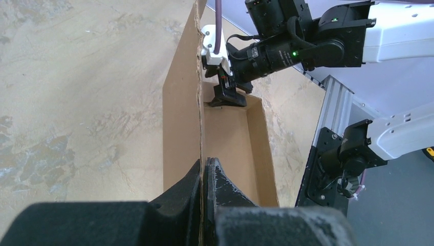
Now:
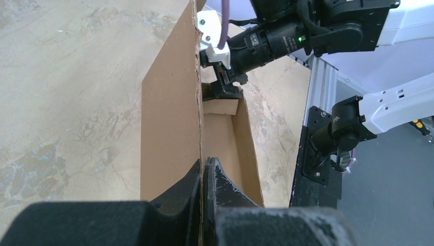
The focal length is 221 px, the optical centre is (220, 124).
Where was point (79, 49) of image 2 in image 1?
[102, 50]
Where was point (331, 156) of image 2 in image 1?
[339, 180]
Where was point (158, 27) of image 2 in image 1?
[179, 36]
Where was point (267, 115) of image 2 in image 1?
[277, 131]
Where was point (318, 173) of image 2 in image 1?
[323, 197]
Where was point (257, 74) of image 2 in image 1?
[270, 89]
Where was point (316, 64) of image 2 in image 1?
[331, 85]
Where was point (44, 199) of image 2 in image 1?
[50, 188]
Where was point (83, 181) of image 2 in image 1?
[89, 175]
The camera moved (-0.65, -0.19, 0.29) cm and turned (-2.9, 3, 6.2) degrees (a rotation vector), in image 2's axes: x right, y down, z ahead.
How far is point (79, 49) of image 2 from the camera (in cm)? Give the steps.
In image 1: (102, 50)
Lens distortion: small
Without the rotation = (102, 50) rotated by (2.9, -3, -6.2) degrees = (76, 49)
Parallax in x = 76 − 79 = -3 px, too small to triangulate
Estimated depth ≈ 42.0 cm
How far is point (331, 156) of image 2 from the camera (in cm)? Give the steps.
In image 1: (339, 180)
Lens distortion: small
Without the rotation = (339, 180) rotated by (2.9, -3, -6.2) degrees = (328, 155)
Parallax in x = 328 − 331 = -3 px, too small to triangulate
Estimated depth ≈ 53.4 cm
